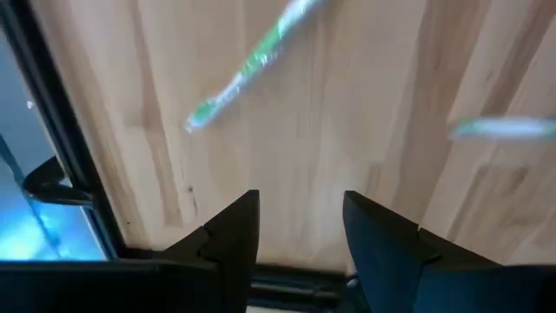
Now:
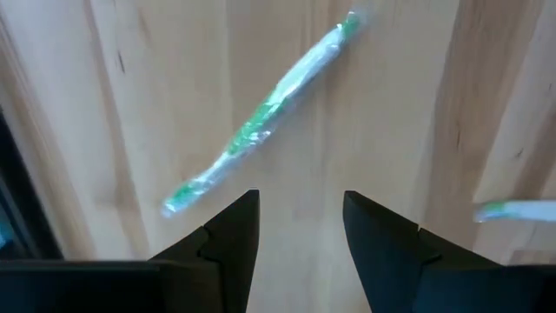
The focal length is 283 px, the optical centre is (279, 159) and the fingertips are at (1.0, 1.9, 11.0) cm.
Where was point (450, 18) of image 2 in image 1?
out of view
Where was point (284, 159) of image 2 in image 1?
[288, 79]
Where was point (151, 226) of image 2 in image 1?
[174, 143]
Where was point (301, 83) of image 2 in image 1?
[305, 12]
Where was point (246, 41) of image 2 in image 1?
out of view
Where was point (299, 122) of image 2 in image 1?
[303, 42]
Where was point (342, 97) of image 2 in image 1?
[341, 21]
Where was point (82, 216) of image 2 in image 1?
[113, 135]
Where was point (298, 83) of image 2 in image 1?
[302, 12]
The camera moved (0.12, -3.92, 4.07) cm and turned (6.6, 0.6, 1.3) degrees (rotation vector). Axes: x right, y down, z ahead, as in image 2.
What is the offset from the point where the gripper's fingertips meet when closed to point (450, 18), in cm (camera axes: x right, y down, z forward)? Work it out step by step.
In image 1: out of view, so can't triangulate
Estimated depth ≈ 15.8 cm
Right of the camera ≈ 9.7 cm
Down from the camera ≈ -8.0 cm
From the fingertips = (right, down, depth) − fingertips = (9.7, -8.0, 15.8) − (1.0, 1.9, 11.0) = (8.7, -9.9, 4.8) cm
Between the fingers? no
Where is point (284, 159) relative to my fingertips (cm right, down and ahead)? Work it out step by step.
In image 1: (288, 79)
Lens distortion: small
With the camera's turn undone = (288, 79) rotated by (-6.6, -0.6, -1.3) degrees = (283, 113)
Parallax in y = 113 − 159 = -46 px
Pixels from centre = 113 − 159 = -46 px
Depth = (focal length × move down − pixels from centre × move ahead) ÷ parallax = (283 × (-3.92) − (-46) × 4.07) ÷ (-46) = (-1109.36 − (-187.22)) ÷ (-46) = -922.14 ÷ (-46) = 20.0 cm
Right of the camera = (x − centre x) × depth ÷ focal length = (284 − 279) × 20.0 ÷ 283 = 0.4 cm
Down from the camera = (y − centre y) × depth ÷ focal length = (159 − 159) × 20.0 ÷ 283 = 0.0 cm
From the fingertips = (right, down, depth) − fingertips = (0.4, 0.0, 20.0) − (1.0, 1.9, 11.0) = (-0.6, -1.9, 9.0) cm
Between the fingers? no
